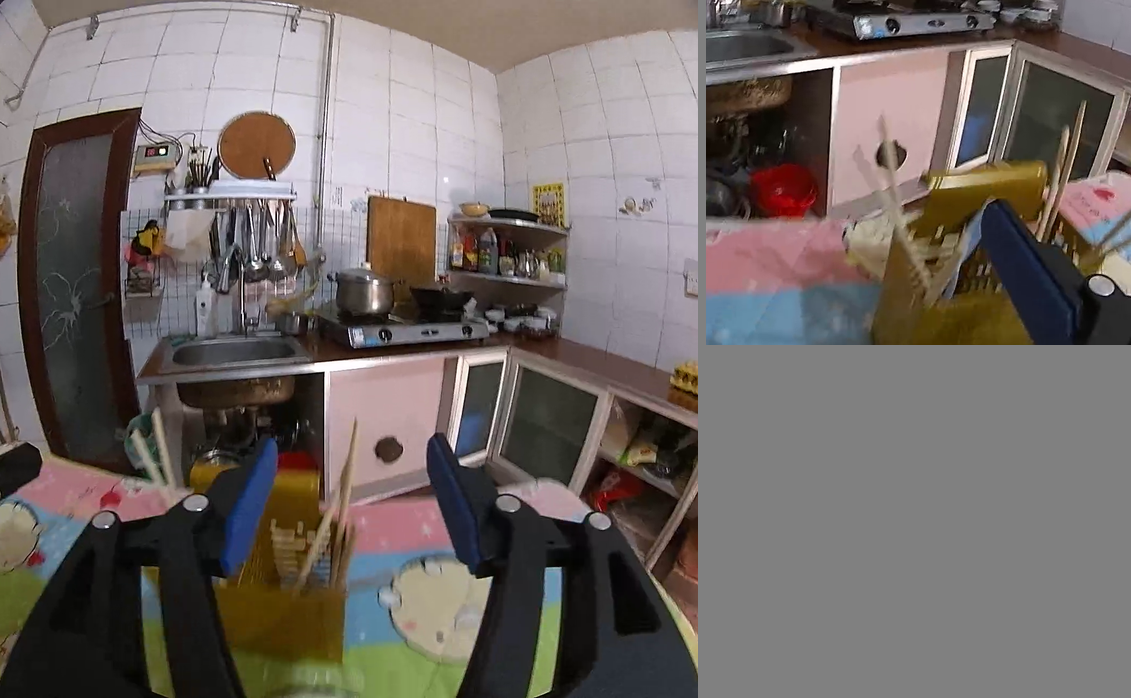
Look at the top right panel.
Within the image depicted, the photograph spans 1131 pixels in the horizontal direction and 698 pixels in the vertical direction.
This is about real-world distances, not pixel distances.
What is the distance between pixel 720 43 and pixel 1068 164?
43.37 inches

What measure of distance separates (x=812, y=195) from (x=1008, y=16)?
1343 mm

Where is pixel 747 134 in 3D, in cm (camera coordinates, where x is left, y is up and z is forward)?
(64.1, 13.4, 134.7)

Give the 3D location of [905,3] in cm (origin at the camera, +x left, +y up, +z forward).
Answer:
(3.4, 66.1, 142.2)

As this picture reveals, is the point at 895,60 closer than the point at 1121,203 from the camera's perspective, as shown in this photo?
No

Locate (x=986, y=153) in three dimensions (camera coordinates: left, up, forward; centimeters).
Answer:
(-32.9, 8.3, 185.2)

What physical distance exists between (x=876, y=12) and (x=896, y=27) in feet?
0.290

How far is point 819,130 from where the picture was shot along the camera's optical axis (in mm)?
1190

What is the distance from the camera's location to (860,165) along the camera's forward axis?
54.76 inches

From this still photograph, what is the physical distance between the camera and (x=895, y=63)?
1.250 metres

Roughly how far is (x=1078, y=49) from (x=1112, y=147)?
19.71 inches

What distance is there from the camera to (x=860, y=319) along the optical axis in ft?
1.096

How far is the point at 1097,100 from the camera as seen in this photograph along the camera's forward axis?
139.4 centimetres

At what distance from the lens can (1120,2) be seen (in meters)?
1.659

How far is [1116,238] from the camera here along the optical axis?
0.475 m

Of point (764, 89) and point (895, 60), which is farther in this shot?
point (895, 60)

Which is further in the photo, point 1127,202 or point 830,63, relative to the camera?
point 830,63

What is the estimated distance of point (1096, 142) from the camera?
4.770 ft

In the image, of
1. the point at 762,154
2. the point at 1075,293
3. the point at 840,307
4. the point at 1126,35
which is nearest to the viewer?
the point at 1075,293

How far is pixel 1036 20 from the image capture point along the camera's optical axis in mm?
1765

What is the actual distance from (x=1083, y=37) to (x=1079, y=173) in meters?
0.809

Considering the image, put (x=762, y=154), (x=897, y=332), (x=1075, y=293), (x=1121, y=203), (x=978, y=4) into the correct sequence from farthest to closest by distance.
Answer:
(x=978, y=4) > (x=762, y=154) > (x=1121, y=203) > (x=897, y=332) > (x=1075, y=293)

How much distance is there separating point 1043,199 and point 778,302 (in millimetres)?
248
